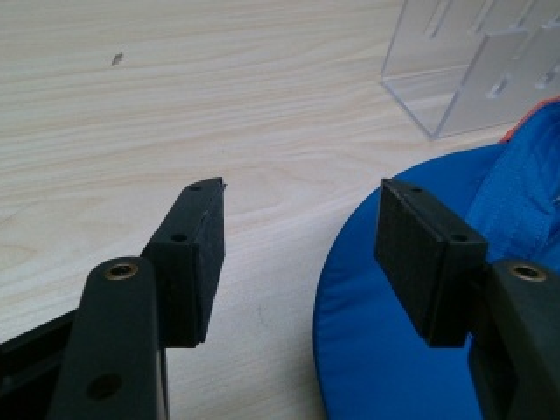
The distance from pixel (473, 70) to the pale wooden table at (125, 105) is 20cm.
Going straight from pixel (265, 282) to pixel (350, 378) covers 5cm.
From pixel (107, 324) to pixel (34, 151) it is 18cm.
The depth of the pale wooden table at (125, 105) is 23cm.
The real-world distance between pixel (9, 84) and pixel (559, 170) is approximately 31cm.
By my estimate, pixel (350, 378) is 13cm from the camera.
Seen from the camera, pixel (473, 70) lies at a depth of 20cm.
